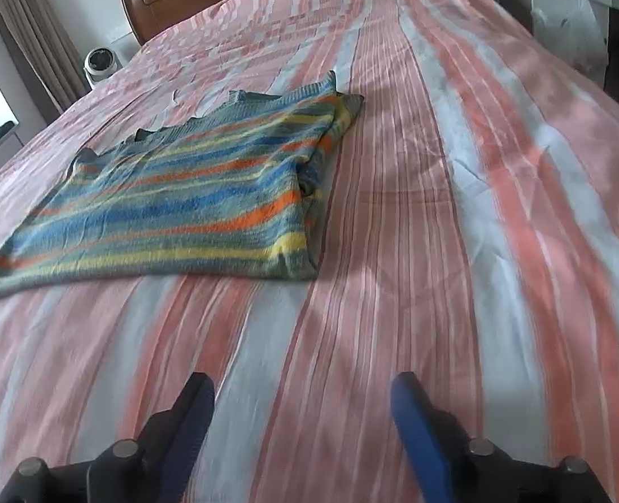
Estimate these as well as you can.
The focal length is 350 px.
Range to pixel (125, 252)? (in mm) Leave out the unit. 228
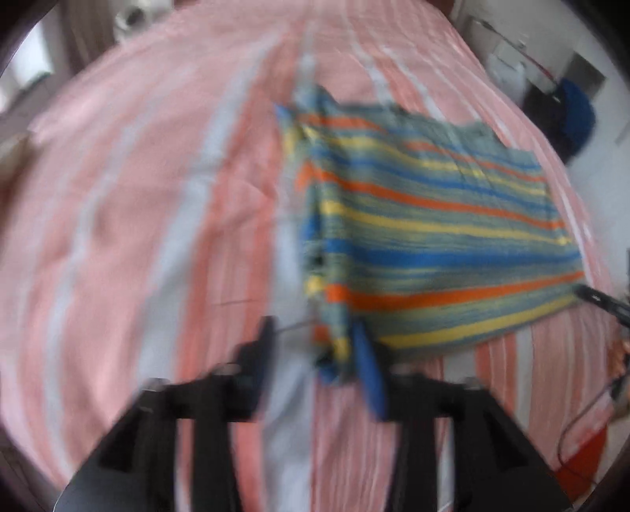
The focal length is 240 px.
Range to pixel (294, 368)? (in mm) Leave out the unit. 121
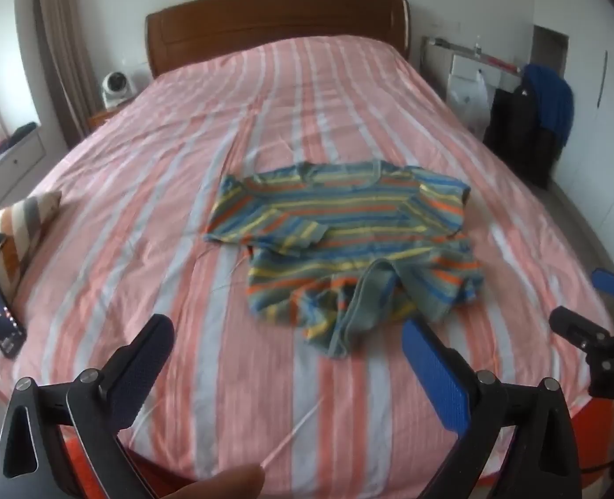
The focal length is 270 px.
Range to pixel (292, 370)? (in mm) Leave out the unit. 274
